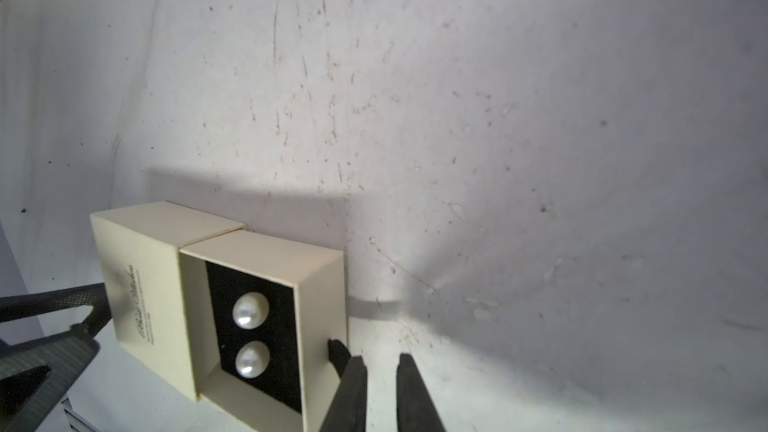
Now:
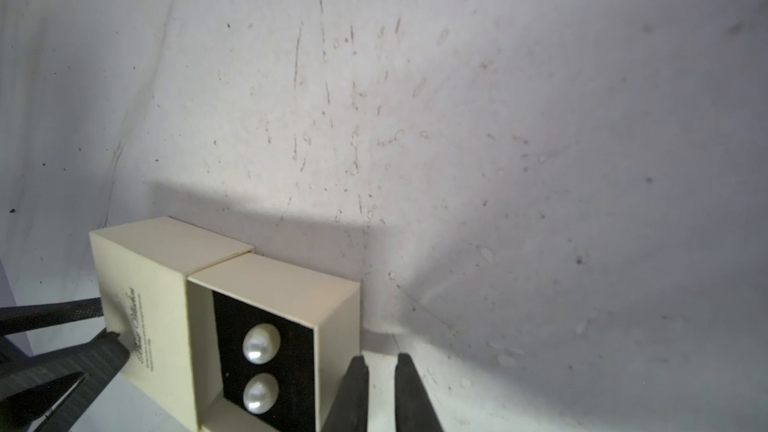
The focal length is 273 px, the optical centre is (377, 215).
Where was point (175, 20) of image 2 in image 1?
[162, 8]
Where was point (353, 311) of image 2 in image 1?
[337, 276]
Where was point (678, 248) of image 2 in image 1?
[633, 187]
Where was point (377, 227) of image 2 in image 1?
[356, 194]
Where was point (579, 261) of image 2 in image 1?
[543, 209]
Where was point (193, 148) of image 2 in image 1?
[185, 132]
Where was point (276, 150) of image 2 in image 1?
[260, 126]
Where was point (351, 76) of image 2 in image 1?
[325, 47]
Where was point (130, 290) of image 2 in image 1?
[129, 267]
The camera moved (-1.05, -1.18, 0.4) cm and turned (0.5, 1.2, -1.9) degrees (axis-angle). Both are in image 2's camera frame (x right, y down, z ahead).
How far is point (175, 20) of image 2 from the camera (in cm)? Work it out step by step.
In image 1: (162, 8)
Lens distortion: small, but non-square pixels can throw off triangulation
Depth by eye ≈ 13.6 cm
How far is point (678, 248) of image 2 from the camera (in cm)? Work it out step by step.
In image 1: (633, 187)
Lens distortion: small
Without the rotation = (633, 187) rotated by (-0.5, -1.2, 1.9) degrees = (623, 198)
Shift in x = 623 - 678 = -55 px
Pixels from centre = 623 - 377 = 246 px
Depth = (focal length × move right - pixels from centre × move ahead) / shift = (273 × (-1.05) - 246 × 0.4) / (-55) = (-286.65 - 98.4) / (-55) = -385.05 / (-55) = 7.0 cm
